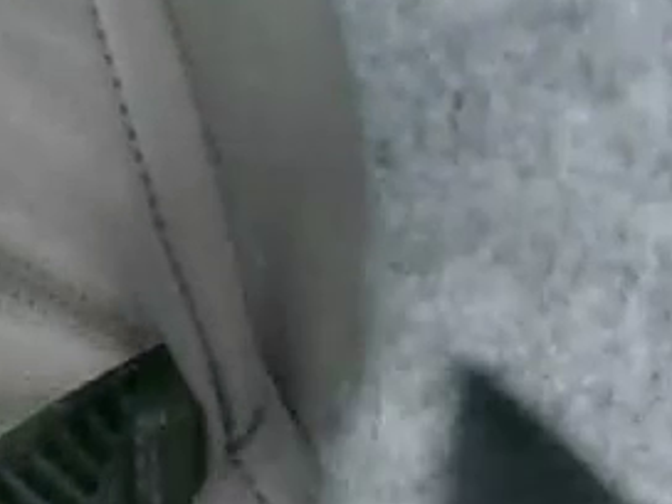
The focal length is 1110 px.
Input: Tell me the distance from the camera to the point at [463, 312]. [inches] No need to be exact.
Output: Roughly 6 in from the viewpoint.
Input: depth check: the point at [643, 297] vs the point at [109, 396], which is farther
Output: It's the point at [643, 297].
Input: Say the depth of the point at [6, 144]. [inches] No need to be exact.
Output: 5 in from the camera.
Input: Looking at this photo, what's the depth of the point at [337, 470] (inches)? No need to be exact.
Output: Somewhere near 6 in.
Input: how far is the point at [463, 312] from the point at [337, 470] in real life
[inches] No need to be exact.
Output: Approximately 1 in.
